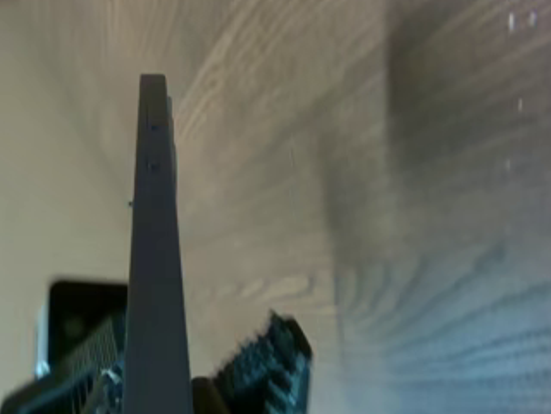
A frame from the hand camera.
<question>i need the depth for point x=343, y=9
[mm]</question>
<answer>243 mm.</answer>
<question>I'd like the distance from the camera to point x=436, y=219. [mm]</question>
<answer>260 mm.</answer>
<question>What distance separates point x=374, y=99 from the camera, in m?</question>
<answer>0.254 m.</answer>
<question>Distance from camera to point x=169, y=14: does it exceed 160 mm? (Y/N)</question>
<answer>Y.</answer>
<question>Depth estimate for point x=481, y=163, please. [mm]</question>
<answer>223 mm.</answer>
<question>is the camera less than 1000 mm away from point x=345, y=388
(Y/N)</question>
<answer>Y.</answer>
